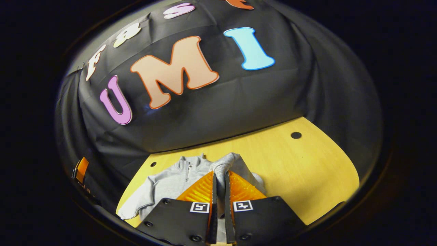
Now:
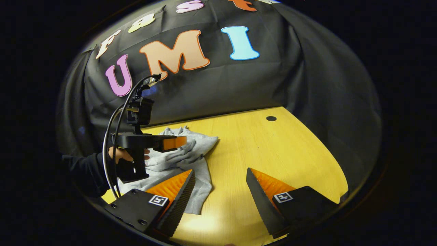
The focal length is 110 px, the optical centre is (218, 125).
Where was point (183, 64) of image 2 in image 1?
[187, 82]
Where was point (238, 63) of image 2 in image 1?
[252, 73]
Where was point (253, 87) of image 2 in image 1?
[273, 101]
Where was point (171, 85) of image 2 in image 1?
[177, 109]
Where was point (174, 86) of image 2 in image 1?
[181, 110]
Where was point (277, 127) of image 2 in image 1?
[303, 145]
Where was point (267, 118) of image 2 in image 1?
[291, 135]
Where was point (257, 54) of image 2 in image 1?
[272, 60]
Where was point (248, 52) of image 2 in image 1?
[261, 59]
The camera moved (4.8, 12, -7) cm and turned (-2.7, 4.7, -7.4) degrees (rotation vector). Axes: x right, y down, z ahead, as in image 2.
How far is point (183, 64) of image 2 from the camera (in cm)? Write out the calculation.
In image 1: (187, 82)
Lens distortion: too large to triangulate
Estimated depth ≈ 50.0 cm
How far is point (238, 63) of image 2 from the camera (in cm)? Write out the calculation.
In image 1: (252, 73)
Lens distortion: too large to triangulate
Estimated depth ≈ 50.3 cm
